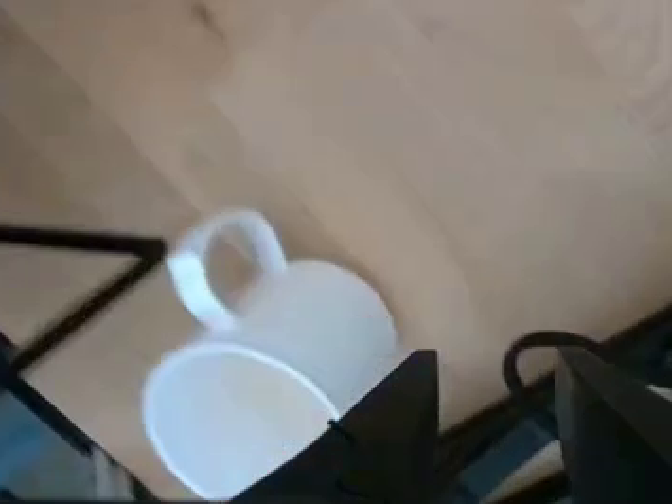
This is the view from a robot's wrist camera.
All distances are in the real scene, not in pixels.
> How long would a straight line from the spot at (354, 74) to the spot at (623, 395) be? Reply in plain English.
Taking depth into account, the spot at (354, 74) and the spot at (623, 395) are 20.5 cm apart.
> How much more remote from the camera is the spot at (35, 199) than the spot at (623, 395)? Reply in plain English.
Along the optical axis, the spot at (35, 199) is offset behind the spot at (623, 395) by 26.2 cm.
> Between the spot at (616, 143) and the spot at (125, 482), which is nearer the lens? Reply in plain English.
From the camera's viewpoint, the closer of the spot at (125, 482) and the spot at (616, 143) is the spot at (616, 143).
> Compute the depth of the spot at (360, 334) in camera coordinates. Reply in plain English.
The camera depth at the spot at (360, 334) is 26.3 cm.
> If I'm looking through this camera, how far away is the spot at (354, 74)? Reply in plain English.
Judging by eye, the spot at (354, 74) is 25.8 cm from the camera.
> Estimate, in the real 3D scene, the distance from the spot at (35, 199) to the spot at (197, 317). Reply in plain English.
The distance of the spot at (35, 199) from the spot at (197, 317) is about 15.0 cm.
